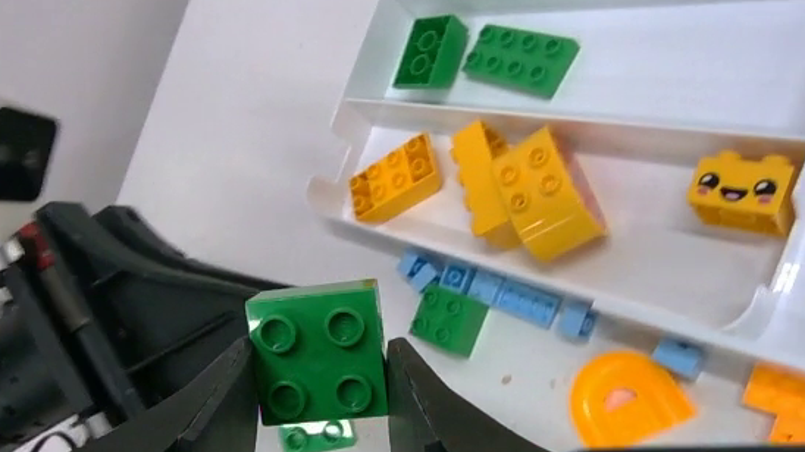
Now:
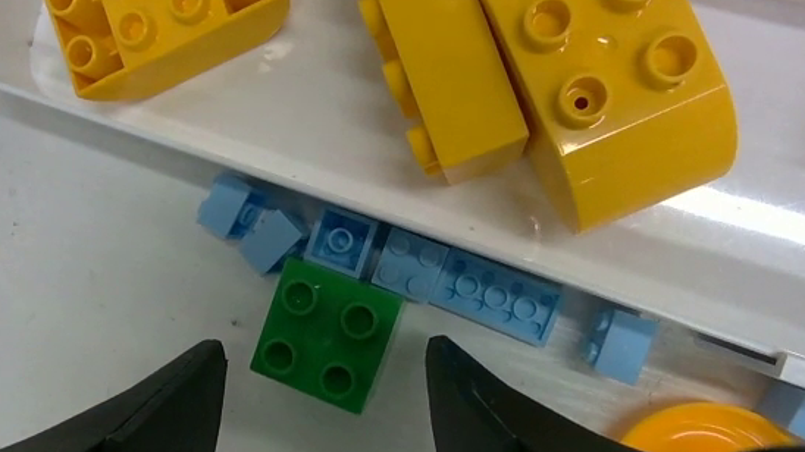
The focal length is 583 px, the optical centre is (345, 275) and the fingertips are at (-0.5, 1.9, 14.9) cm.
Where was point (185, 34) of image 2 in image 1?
[396, 192]
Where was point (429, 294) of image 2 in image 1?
[492, 301]
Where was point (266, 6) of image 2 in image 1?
[428, 179]
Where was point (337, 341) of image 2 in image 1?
[443, 317]
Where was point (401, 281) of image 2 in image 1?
[479, 294]
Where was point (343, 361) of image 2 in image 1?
[444, 325]
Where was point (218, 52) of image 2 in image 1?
[412, 198]
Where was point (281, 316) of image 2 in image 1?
[422, 307]
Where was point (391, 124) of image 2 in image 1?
[472, 223]
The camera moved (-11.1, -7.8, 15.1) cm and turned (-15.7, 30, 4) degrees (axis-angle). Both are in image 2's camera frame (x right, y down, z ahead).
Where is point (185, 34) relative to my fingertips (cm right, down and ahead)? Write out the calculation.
Match in image 1: (396, 192)
Lens distortion: small
Without the rotation = (396, 192) rotated by (15.7, -30, -4) degrees = (47, 3)
Disparity in x = 47 - 185 = -138 px
Pixels from centre = 47 - 345 = -298 px
Depth = (focal length * move right - pixels from centre * move ahead) / disparity = (583 * (-11.1) - (-298) * 15.1) / (-138) = (-6471.3 - (-4499.8)) / (-138) = -1971.5 / (-138) = 14.3 cm
Right of the camera = (x - centre x) * depth / focal length = (185 - 345) * 14.3 / 583 = -3.9 cm
Down from the camera = (y - centre y) * depth / focal length = (34 - 275) * 14.3 / 583 = -5.9 cm
Offset = (right, down, depth) - fingertips = (-3.9, -5.9, 14.3) - (-0.5, 1.9, 14.9) = (-3.4, -7.8, -0.6) cm
Between the fingers? no
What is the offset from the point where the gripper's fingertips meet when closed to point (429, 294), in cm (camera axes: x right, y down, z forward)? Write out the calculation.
Match in image 1: (492, 301)
Lens distortion: small
Without the rotation = (492, 301) rotated by (15.7, -30, -4) degrees = (173, 135)
Disparity in x = 173 - 429 = -256 px
Pixels from centre = 173 - 345 = -172 px
Depth = (focal length * move right - pixels from centre * move ahead) / disparity = (583 * (-11.1) - (-172) * 15.1) / (-256) = (-6471.3 - (-2597.2)) / (-256) = -3874.1 / (-256) = 15.1 cm
Right of the camera = (x - centre x) * depth / focal length = (429 - 345) * 15.1 / 583 = 2.2 cm
Down from the camera = (y - centre y) * depth / focal length = (294 - 275) * 15.1 / 583 = 0.5 cm
Offset = (right, down, depth) - fingertips = (2.2, 0.5, 15.1) - (-0.5, 1.9, 14.9) = (2.7, -1.4, 0.2) cm
Between the fingers? maybe
